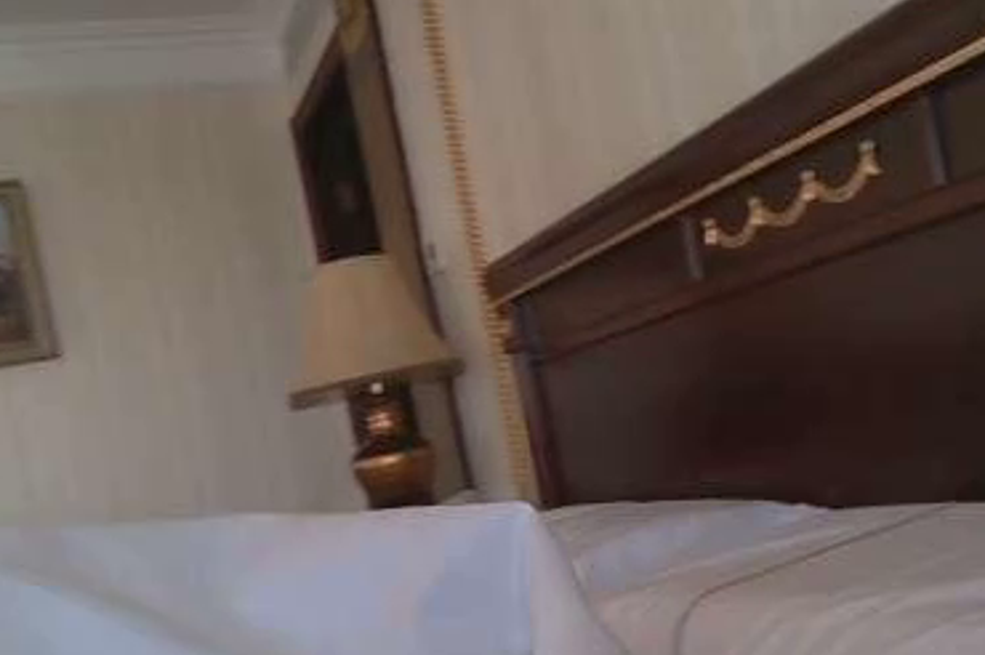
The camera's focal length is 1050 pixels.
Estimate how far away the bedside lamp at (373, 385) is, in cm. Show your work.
Physical size ≈ 53.4 cm
Edges: (359, 478), (393, 262)
Apparent size = √((393 − 359)² + (478 − 262)²) = 219 px
Distance from the camera = focal length × physical size / apparent size = 1050 × 53.4 / 219 = 256.0 cm
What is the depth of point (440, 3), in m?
2.304
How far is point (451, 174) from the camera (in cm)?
243.6
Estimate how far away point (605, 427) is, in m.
1.899
